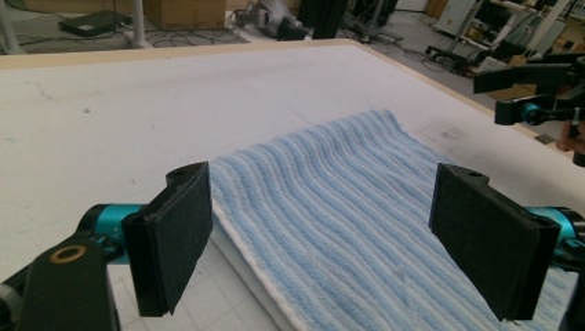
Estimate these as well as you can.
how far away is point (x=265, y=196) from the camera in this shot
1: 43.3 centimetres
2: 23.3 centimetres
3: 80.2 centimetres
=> 2
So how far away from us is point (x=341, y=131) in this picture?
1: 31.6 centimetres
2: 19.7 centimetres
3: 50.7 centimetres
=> 1
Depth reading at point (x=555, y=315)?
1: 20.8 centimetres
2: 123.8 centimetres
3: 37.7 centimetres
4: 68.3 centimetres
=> 1
